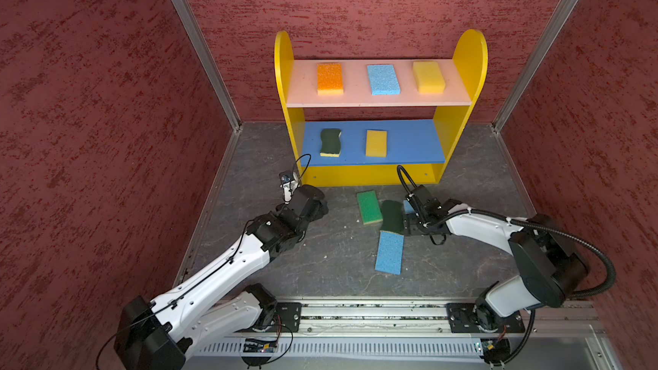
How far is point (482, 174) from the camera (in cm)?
107.6
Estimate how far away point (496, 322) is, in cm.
65.4
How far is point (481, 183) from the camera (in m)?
1.046
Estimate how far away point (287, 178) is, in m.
0.696
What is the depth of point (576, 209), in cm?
83.5
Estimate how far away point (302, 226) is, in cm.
59.0
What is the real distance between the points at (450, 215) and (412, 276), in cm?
31.4
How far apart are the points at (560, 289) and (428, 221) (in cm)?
29.4
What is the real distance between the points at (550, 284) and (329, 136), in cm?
72.4
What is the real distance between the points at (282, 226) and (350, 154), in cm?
42.2
